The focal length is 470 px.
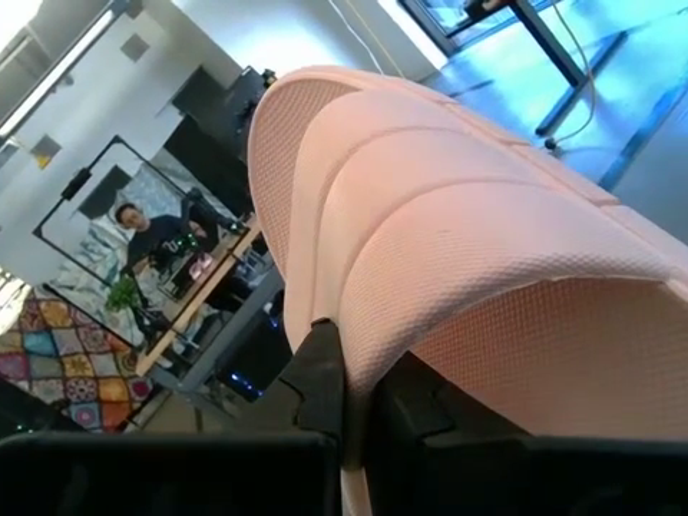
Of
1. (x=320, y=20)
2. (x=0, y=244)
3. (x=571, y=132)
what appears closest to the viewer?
(x=571, y=132)

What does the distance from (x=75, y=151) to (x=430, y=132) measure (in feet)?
14.133

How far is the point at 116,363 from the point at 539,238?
15.213 feet

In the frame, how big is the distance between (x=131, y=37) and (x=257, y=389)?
306.9 cm

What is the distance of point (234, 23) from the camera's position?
13.523 feet

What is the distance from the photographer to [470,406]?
6.7 cm

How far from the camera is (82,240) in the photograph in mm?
3584

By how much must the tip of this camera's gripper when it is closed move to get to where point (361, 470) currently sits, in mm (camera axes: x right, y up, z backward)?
(2, -19, 25)

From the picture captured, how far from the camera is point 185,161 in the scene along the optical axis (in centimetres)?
344.6

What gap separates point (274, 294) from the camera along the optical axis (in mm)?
3134

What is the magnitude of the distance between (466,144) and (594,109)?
3299 millimetres

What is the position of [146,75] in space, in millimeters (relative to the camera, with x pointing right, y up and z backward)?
(-1675, 1550, -3804)

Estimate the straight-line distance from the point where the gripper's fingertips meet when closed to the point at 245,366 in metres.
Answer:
2.953

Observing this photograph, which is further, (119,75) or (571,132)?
(119,75)

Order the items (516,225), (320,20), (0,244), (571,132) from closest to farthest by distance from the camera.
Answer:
1. (516,225)
2. (571,132)
3. (0,244)
4. (320,20)

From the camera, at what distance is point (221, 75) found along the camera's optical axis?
400.6 cm

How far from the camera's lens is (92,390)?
4030 millimetres

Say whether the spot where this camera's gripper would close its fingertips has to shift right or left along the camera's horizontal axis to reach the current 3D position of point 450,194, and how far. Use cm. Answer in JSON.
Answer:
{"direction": "right", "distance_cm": 2.0}

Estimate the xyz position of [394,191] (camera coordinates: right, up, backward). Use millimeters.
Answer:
(10, 14, -98)

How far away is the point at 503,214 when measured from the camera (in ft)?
0.283

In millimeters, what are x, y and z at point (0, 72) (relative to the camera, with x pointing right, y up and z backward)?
(-2559, 1386, -3234)

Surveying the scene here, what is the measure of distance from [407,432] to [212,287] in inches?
125.90

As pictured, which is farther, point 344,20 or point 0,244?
point 344,20

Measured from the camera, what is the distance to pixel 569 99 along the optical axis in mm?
3156

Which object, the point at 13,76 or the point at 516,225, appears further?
the point at 13,76

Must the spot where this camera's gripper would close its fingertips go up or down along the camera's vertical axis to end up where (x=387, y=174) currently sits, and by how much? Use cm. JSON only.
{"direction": "up", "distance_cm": 3.9}

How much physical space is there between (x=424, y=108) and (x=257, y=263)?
3.260 m
